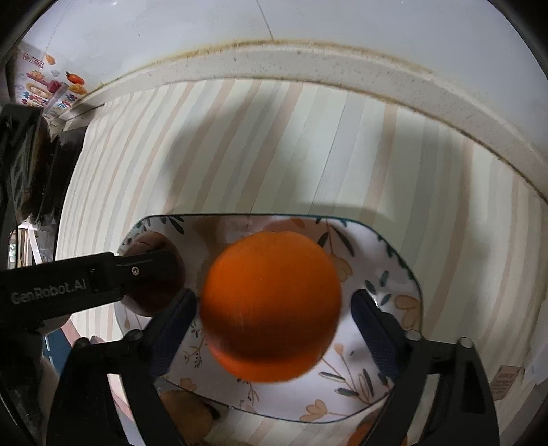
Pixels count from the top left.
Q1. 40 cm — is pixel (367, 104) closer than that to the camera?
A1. Yes

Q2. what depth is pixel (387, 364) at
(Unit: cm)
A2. Roughly 6 cm

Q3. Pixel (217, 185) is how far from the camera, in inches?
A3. Roughly 7 in

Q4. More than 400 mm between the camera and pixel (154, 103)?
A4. No

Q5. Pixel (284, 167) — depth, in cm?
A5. Roughly 17 cm

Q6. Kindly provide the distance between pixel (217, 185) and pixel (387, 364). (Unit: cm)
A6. Roughly 18 cm

